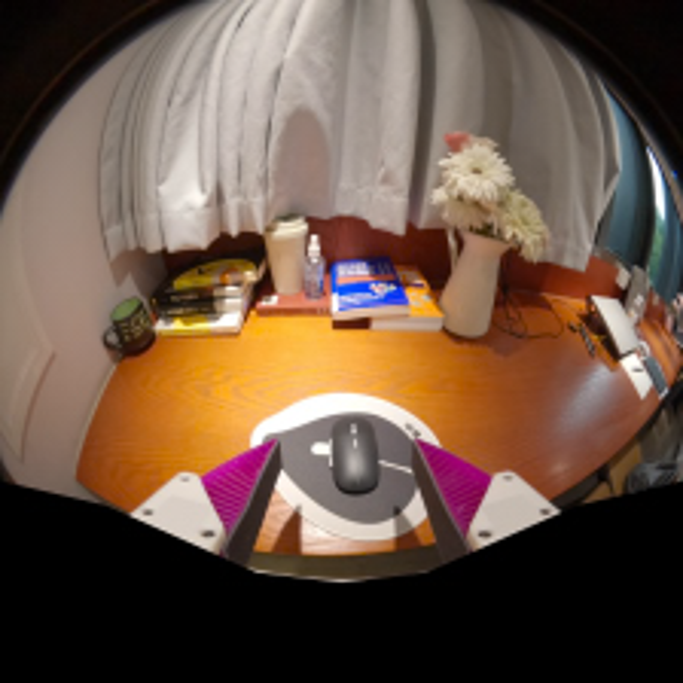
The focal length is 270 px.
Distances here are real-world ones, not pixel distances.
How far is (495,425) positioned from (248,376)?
0.42 metres

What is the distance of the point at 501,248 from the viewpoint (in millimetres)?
387

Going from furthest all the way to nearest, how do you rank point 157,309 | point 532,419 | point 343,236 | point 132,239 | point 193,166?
point 343,236 → point 157,309 → point 132,239 → point 532,419 → point 193,166

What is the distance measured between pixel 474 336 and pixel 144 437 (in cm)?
64.9

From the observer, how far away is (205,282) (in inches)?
19.86

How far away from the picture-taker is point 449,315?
0.52 m

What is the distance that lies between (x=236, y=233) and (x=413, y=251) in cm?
43.6

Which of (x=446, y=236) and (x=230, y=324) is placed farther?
(x=446, y=236)

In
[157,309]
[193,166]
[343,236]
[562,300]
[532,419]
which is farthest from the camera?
[562,300]

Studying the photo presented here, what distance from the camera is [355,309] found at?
49.4 centimetres

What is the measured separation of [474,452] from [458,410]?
3.08 inches

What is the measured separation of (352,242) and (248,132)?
376 millimetres

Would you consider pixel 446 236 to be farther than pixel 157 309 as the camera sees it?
Yes

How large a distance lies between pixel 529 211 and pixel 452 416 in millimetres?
363

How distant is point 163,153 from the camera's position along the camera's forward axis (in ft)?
0.90

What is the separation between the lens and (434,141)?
375 millimetres

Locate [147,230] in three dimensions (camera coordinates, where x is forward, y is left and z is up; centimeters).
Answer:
(34.2, 34.1, 19.4)

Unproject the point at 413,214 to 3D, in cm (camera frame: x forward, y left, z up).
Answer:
(50.2, -14.9, 26.3)

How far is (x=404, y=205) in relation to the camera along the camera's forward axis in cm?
40.7

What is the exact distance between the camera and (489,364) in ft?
1.52

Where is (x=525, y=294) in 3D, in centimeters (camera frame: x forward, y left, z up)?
(68.7, -58.1, 14.6)

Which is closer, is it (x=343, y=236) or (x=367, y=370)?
(x=367, y=370)

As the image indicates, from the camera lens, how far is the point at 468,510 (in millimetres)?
77
